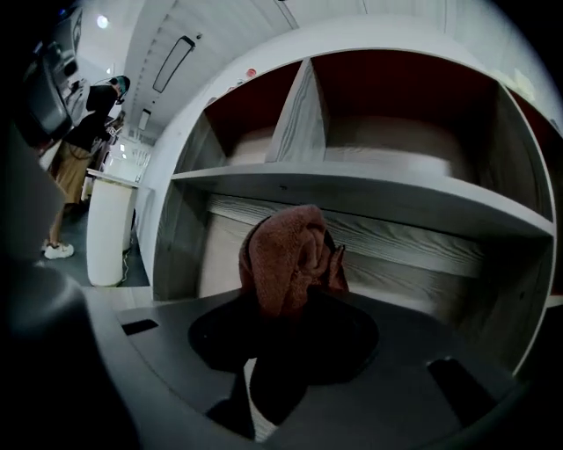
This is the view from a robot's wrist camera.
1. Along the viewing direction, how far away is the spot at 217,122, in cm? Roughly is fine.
Around 32cm
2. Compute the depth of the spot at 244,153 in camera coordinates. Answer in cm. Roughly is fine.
Around 34cm
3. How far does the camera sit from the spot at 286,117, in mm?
Around 116mm
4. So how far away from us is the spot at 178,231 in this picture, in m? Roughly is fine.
Around 0.30m
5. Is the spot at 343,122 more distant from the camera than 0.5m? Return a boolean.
False
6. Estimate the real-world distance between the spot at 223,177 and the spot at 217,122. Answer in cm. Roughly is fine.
Around 32cm
